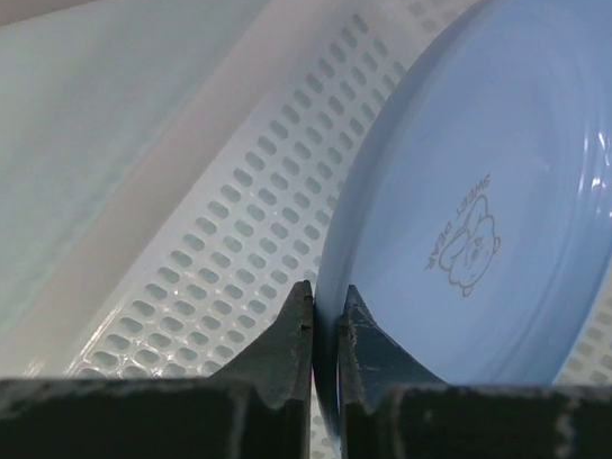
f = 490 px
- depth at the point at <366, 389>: 7.4 centimetres.
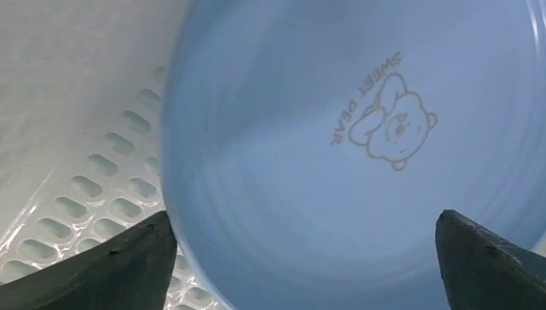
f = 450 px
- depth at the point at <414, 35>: 18.5 centimetres.
